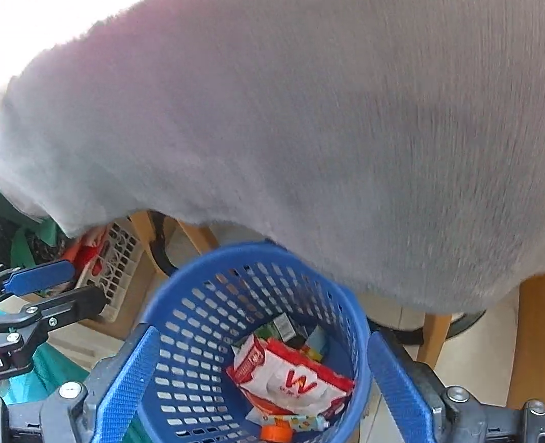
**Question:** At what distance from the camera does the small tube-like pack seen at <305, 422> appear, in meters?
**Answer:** ~0.376 m

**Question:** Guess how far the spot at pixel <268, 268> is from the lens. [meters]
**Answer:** ~0.366 m

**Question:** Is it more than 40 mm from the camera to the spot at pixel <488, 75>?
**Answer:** yes

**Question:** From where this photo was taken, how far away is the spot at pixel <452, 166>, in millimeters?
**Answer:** ~108 mm

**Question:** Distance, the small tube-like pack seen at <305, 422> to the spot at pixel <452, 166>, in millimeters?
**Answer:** ~405 mm

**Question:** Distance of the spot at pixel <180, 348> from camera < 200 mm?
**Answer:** no

